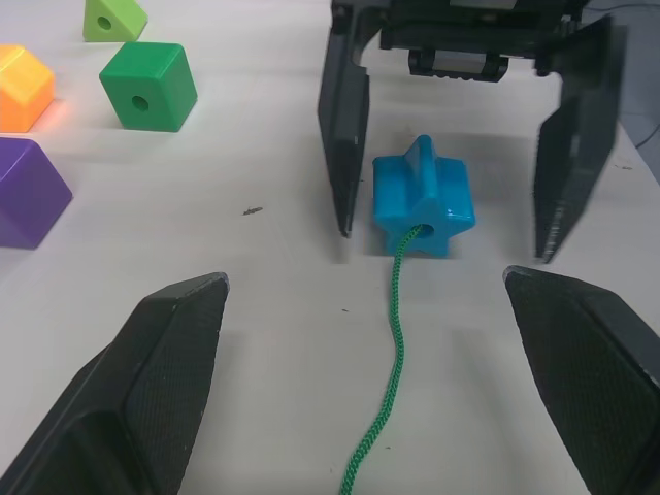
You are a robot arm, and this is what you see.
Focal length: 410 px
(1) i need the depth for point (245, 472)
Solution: Close to 10.3 centimetres.
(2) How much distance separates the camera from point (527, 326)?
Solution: Point (527, 326) sits about 9.1 centimetres away.
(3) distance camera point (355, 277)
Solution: It's roughly 13.9 centimetres from the lens.
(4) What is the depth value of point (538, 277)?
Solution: I'd estimate 8.7 centimetres.
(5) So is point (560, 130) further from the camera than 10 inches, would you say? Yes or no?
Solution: no
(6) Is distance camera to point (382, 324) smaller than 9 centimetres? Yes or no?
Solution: no
